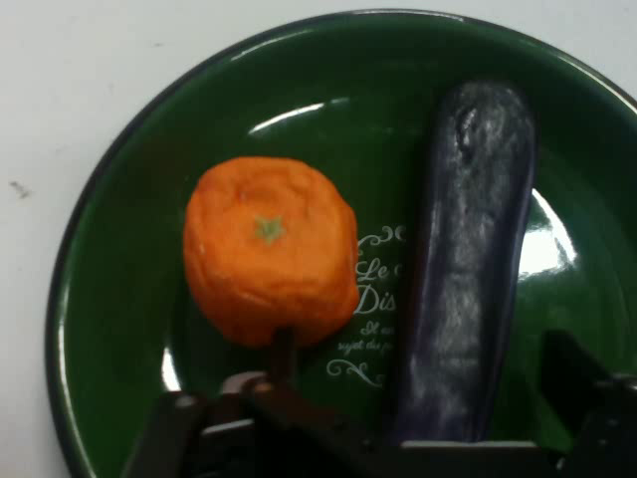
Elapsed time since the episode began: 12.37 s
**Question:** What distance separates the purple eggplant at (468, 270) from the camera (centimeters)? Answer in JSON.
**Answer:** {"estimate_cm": 19.1}

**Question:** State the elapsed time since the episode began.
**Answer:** 12.37 s

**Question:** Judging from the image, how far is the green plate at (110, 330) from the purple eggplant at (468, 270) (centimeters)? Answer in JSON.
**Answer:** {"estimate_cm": 11.8}

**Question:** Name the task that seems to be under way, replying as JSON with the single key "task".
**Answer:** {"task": "picking up or placing food-like items on a plate"}

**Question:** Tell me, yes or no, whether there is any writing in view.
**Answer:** Yes, there is some.

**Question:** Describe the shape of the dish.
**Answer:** The dish is round with a raised rim.

